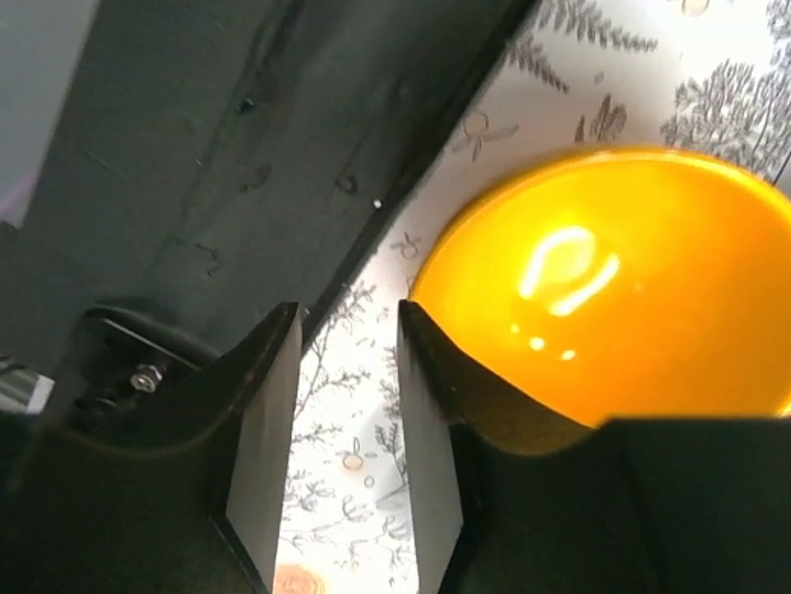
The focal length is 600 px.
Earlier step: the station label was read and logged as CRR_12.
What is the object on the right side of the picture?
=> It is a shiny orange-yellow bowl.
From this vantage point, how far off is the orange-yellow bowl near (626, 290)?
=> Somewhere near 7.7 inches.
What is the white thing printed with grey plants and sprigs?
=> It is a patterned covering on the surface under the other objects.
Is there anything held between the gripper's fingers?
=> No, the gripper's fingers are apart with nothing between them.
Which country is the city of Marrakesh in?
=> Morocco
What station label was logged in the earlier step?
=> CRR_12
